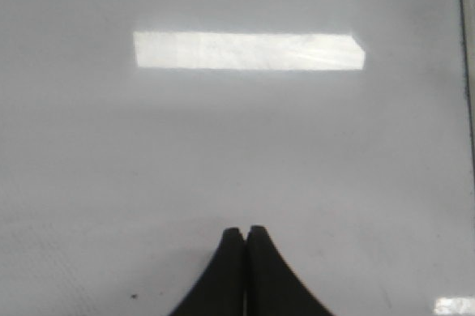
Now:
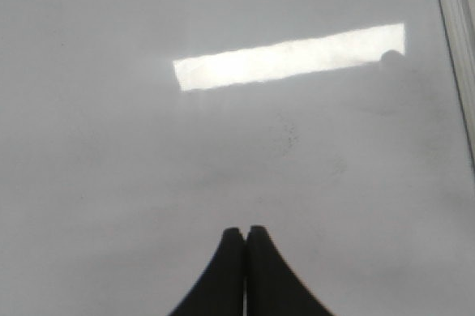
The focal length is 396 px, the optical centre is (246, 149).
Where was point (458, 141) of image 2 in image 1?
[450, 17]
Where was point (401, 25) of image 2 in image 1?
out of view
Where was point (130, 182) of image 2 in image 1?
[50, 1]
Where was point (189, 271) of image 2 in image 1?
[110, 118]
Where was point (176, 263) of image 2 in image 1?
[94, 107]
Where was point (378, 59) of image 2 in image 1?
out of view
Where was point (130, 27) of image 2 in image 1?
out of view
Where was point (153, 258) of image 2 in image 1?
[65, 96]
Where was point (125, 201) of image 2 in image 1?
[38, 22]
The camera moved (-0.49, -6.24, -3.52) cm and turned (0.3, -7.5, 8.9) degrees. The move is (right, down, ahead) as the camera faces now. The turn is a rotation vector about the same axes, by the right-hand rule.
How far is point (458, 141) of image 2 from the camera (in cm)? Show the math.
Match in image 1: (450, 17)
Lens distortion: small
Corrected for the turn = (450, 17) rotated by (-0.3, 7.5, -8.9) degrees = (495, -27)
Shift in y = -27 − 141 = -168 px
Pixels from centre = -27 − 149 = -176 px
Depth = (focal length × move down − pixels from centre × move ahead) ÷ shift = (396 × (-6.24) − (-176) × (-3.52)) ÷ (-168) = (-2471.04 − 619.52) ÷ (-168) = -3090.56 ÷ (-168) = 18.4 cm
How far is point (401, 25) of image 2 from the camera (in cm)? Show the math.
Match in image 1: out of view, so can't triangulate
Depth ≈ 19.7 cm
